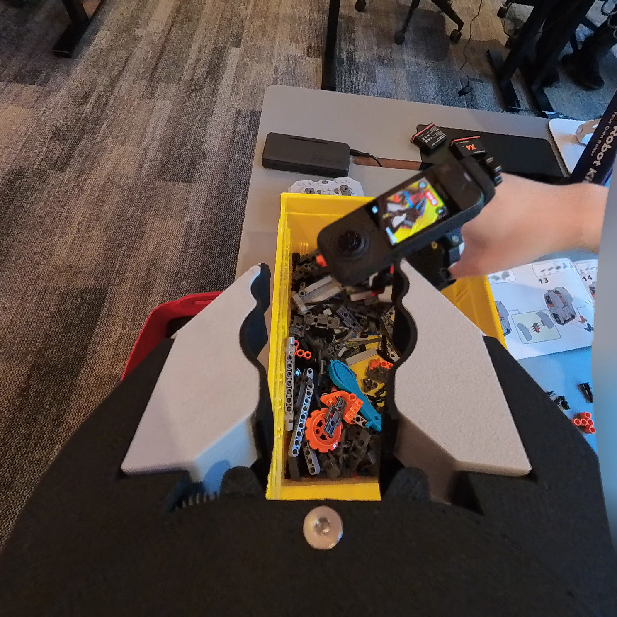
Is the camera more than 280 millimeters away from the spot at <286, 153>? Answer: Yes.
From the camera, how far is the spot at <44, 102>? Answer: Looks like 153.2 centimeters.
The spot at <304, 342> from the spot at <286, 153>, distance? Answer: roughly 29.4 centimeters
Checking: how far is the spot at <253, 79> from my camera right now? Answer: Somewhere near 170.0 centimeters.
